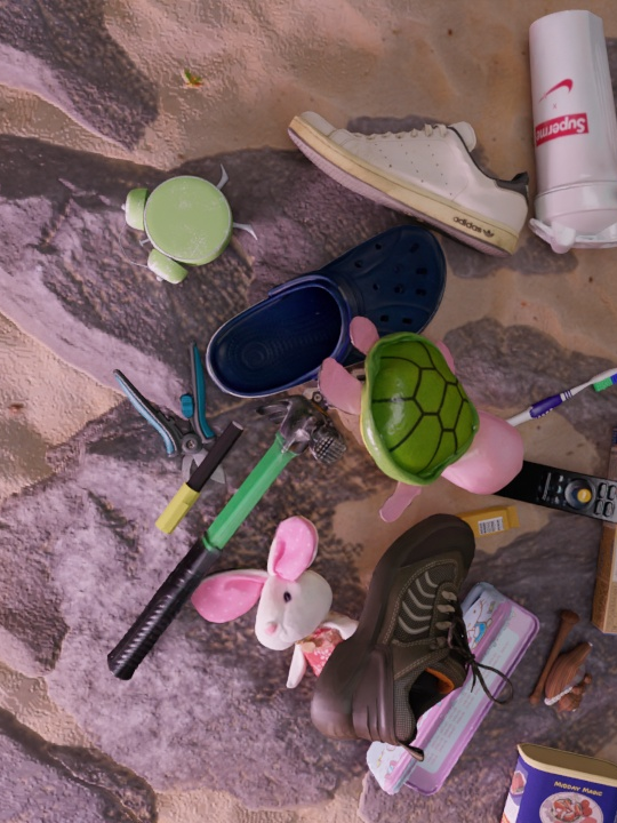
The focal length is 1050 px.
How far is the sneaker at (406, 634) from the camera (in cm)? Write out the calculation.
Edges: (459, 517), (343, 740)
True span across the line of sight ≈ 22.3 cm
Apparent span = √((459 − 343)² + (740 − 517)²) = 251 px
Depth = focal length × true span / apparent span = 1050 × 22.3 / 251 = 93.3 cm
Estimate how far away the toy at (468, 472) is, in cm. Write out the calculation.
Edges: (353, 319), (518, 473)
True span across the line of sight ≈ 20.6 cm
Apparent span = √((518 − 353)² + (473 − 319)²) = 226 px
Depth = focal length × true span / apparent span = 1050 × 20.6 / 226 = 95.7 cm
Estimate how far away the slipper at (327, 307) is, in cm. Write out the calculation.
Edges: (210, 377), (445, 258)
True span across the line of sight ≈ 24.7 cm
Apparent span = √((445 − 210)² + (377 − 258)²) = 263 px
Depth = focal length × true span / apparent span = 1050 × 24.7 / 263 = 98.6 cm
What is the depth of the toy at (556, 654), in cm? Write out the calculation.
Edges: (569, 609), (534, 705)
True span across the line of sight ≈ 10.3 cm
Apparent span = √((569 − 534)² + (705 − 609)²) = 102 px
Depth = focal length × true span / apparent span = 1050 × 10.3 / 102 = 106.0 cm
